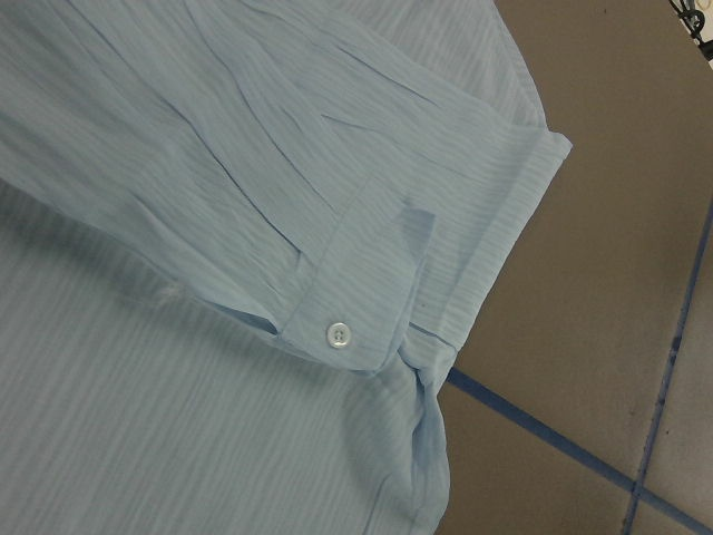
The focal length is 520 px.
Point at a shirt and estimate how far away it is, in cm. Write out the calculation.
Pixel: (298, 175)
Edges: (12, 266), (500, 266)
Apparent size = 500 - 12 = 488 px
True size ≈ 25.6 cm
Depth = focal length * true size / apparent size = 520 * 25.6 / 488 = 27.3 cm
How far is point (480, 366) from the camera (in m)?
0.325
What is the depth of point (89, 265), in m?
0.210
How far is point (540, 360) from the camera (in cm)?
35.5
